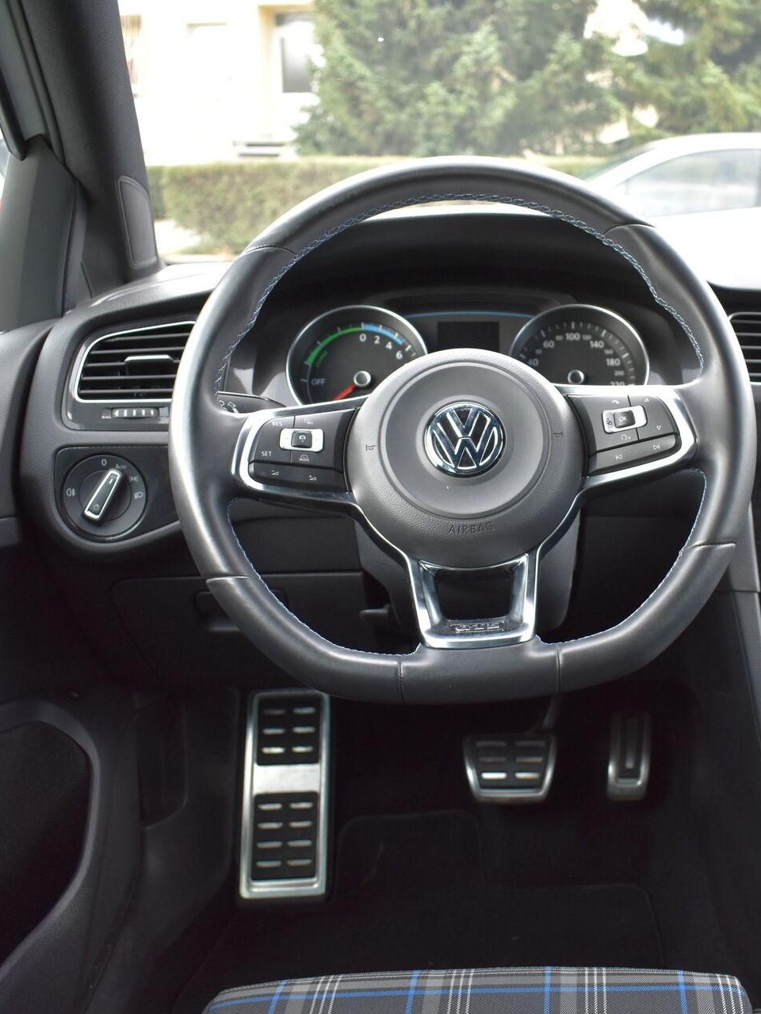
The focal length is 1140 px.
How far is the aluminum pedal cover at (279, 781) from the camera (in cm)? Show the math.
Edge pixels: (288, 690), (282, 899)
Real size ≈ 21.3 cm
Apparent size = √((288 - 282)² + (899 - 690)²) = 209 px
Distance = focal length × real size / apparent size = 1140 × 21.3 / 209 = 116.2 cm
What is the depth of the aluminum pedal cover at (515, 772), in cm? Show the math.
Edge pixels: (465, 766), (554, 766)
Real size ≈ 9.3 cm
Apparent size = 554 - 465 = 89 px
Distance = focal length × real size / apparent size = 1140 × 9.3 / 89 = 119.1 cm
